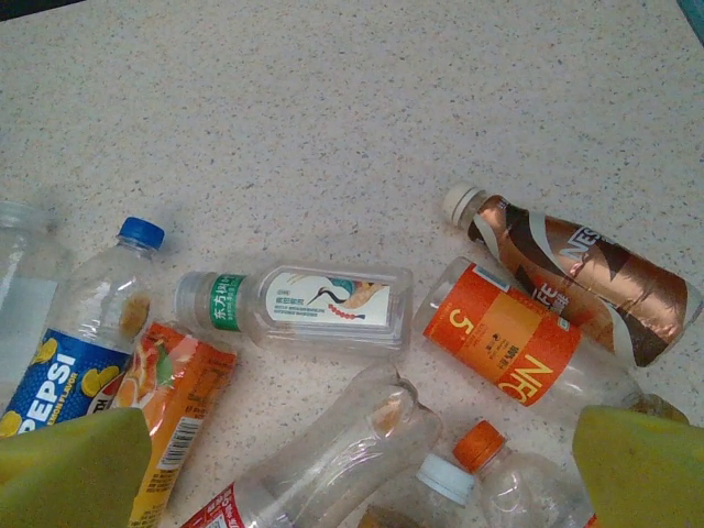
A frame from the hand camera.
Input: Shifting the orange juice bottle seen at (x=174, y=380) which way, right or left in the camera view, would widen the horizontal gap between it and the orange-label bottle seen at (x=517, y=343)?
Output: Left.
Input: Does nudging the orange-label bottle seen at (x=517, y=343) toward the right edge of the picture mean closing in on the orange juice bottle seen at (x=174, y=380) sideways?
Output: No.
